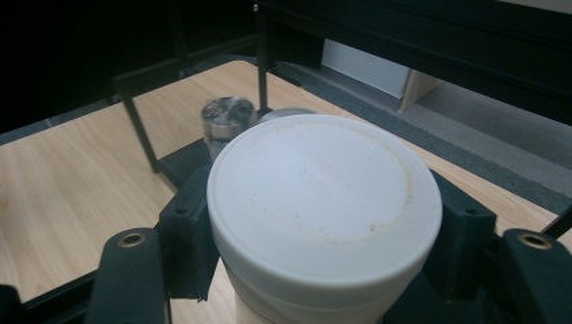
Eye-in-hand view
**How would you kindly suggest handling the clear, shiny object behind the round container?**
Gently, as it may be breakable

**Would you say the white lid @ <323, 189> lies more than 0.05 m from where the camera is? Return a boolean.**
True

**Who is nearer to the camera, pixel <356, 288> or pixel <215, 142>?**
Pixel <356, 288>.

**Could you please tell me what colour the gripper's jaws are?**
Black or very dark

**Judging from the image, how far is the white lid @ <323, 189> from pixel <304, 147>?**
0.017 m.

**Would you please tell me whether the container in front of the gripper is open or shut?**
It is shut

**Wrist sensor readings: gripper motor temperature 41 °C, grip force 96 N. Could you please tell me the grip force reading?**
The grip force reading is 96 N.

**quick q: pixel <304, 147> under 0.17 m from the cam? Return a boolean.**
True

